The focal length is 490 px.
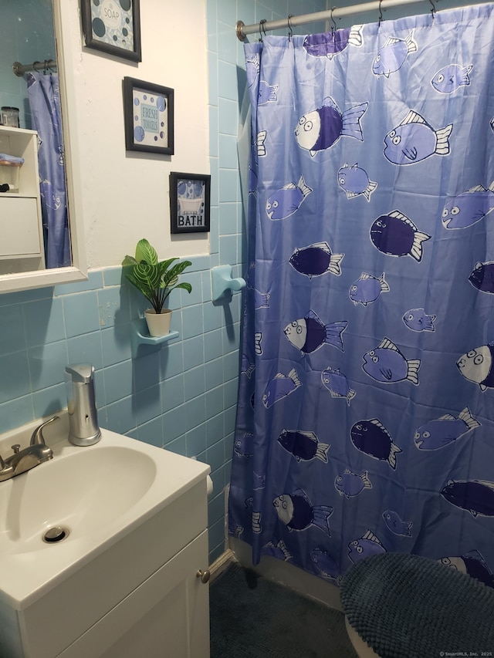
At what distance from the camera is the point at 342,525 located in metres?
1.82

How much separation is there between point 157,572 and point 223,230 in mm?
1130

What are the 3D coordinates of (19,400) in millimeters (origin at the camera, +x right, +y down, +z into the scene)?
(-555, 175, 1194)

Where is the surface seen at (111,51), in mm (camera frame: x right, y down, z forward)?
(-347, -713, 1255)

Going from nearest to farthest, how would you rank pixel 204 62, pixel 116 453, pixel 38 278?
pixel 38 278
pixel 116 453
pixel 204 62

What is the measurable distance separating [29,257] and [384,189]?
1.04 m

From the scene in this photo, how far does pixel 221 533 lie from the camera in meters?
2.08

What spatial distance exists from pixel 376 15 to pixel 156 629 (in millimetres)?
2352

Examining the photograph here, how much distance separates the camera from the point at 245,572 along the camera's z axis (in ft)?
6.85

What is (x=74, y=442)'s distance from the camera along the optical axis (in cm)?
127

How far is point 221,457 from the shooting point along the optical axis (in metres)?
1.98

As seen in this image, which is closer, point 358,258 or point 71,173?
point 71,173

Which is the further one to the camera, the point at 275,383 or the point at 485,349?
the point at 275,383

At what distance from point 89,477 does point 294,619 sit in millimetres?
1108

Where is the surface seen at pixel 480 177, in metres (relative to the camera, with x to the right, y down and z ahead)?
(0.66, -0.42, 1.37)

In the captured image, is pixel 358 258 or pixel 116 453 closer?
pixel 116 453

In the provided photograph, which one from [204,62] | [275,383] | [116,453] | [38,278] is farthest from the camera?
[275,383]

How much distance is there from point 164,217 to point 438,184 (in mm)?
820

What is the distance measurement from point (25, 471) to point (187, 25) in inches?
52.9

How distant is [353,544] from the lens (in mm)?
1810

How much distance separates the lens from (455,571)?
127cm

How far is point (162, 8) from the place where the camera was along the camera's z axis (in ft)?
4.55

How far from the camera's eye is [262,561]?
2062mm
